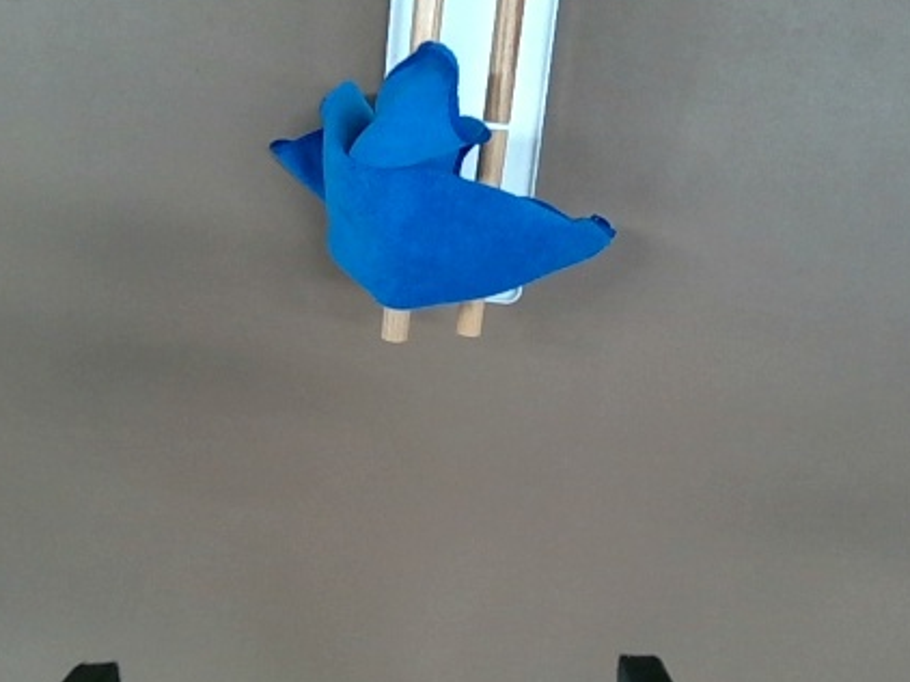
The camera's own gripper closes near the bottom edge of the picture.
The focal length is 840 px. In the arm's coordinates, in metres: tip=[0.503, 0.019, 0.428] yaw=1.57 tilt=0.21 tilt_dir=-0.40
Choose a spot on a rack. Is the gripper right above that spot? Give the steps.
Rack: pixel (464, 24)
Going straight down, the gripper lands at: (462, 271)
Error right in the image ≈ 0.005 m
Error up in the image ≈ 0.157 m
Image right, in the arm's axes = (cos(yaw), sin(yaw)) = (cos(1.57), sin(1.57)) = (0.001, 1.000)
Image up, in the arm's axes = (-sin(yaw), cos(yaw)) = (-1.000, 0.001)
Move = error right × image right + error up × image up = 0.005 × (0.001, 1.000) + 0.157 × (-1.000, 0.001) = (-0.157, 0.005) m
Target = tip + move = (0.503, 0.019) + (-0.157, 0.005) = (0.346, 0.024) m
Length of the move = √((-0.157)² + 0.005²) = 0.157 m
Lined up (within 0.02 m)? 0.157 ≥ 0.02, so no
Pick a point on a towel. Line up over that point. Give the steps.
Towel: pixel (432, 208)
Going straight down, the gripper lands at: (462, 271)
Error right in the image ≈ -0.009 m
Error up in the image ≈ 0.058 m
Image right, in the arm's axes = (cos(yaw), sin(yaw)) = (cos(1.57), sin(1.57)) = (0.001, 1.000)
Image up, in the arm's axes = (-sin(yaw), cos(yaw)) = (-1.000, 0.001)
Move = error right × image right + error up × image up = -0.009 × (0.001, 1.000) + 0.058 × (-1.000, 0.001) = (-0.058, -0.009) m
Target = tip + move = (0.503, 0.019) + (-0.058, -0.009) = (0.445, 0.010) m
Length of the move = √((-0.058)² + (-0.009)²) = 0.059 m
Already lined up (within 0.02 m)? 0.059 ≥ 0.02, so no
